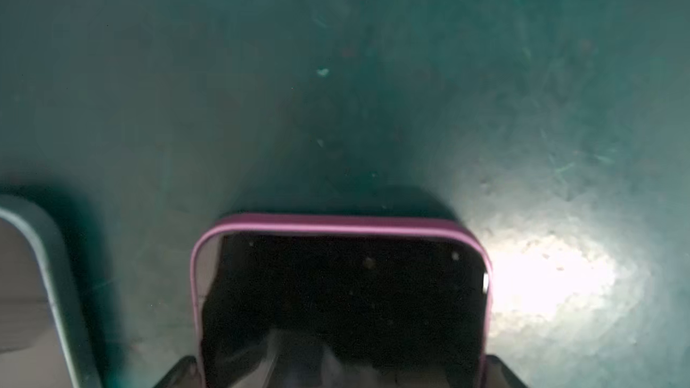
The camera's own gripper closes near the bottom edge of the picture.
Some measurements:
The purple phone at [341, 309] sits 2.1 cm from the gripper's fingertips.
